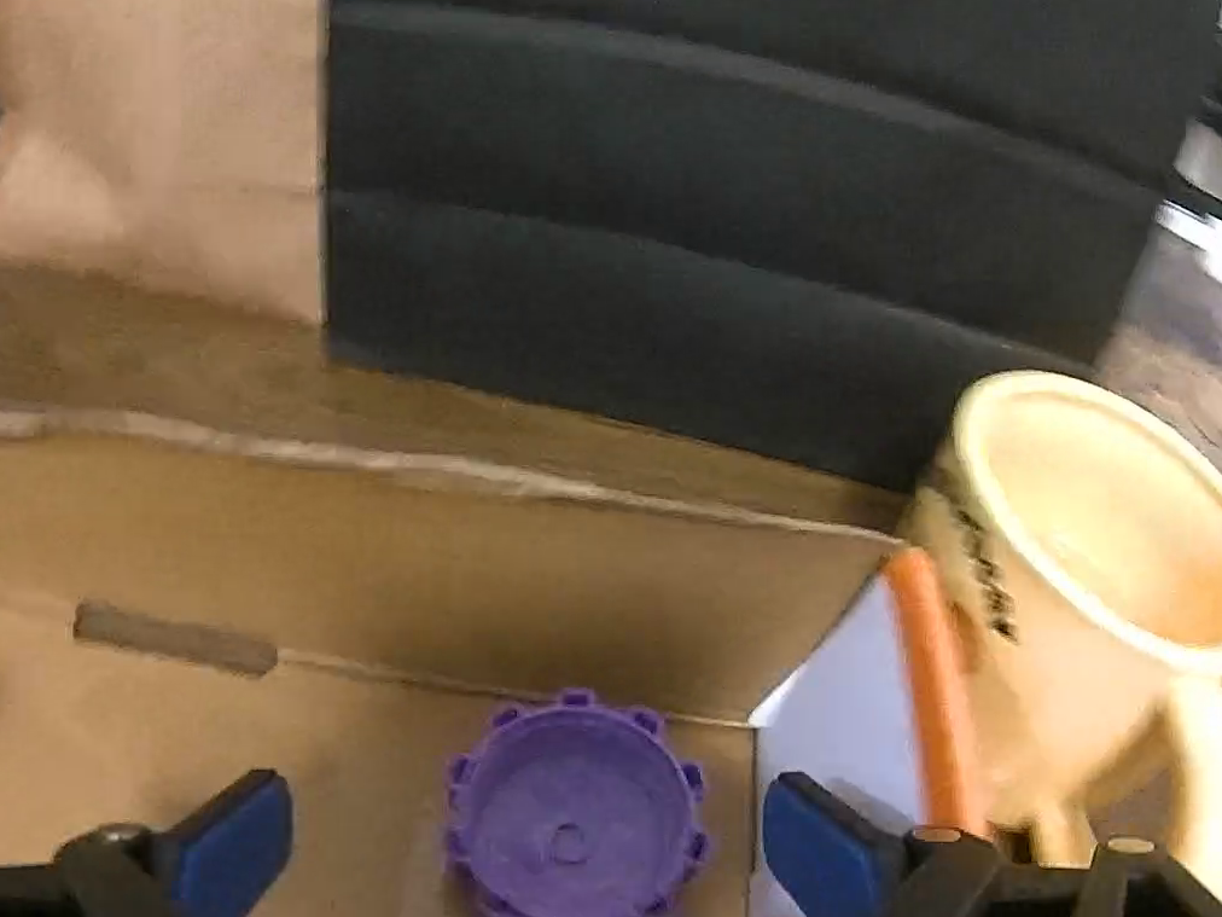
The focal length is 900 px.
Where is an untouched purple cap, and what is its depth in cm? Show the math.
Position in the image: (574, 839)
Edges: (445, 830), (701, 808)
Size in the image = √((701 − 445)² + (830 − 808)²) = 257 px
Real size ≈ 5.1 cm
Depth = focal length × real size ÷ size in the image = 900 × 5.1 ÷ 257 = 17.9 cm
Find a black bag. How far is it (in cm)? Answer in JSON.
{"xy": [770, 40], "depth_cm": 19.9}
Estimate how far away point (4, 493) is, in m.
0.190
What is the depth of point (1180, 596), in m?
0.187
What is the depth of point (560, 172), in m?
0.243
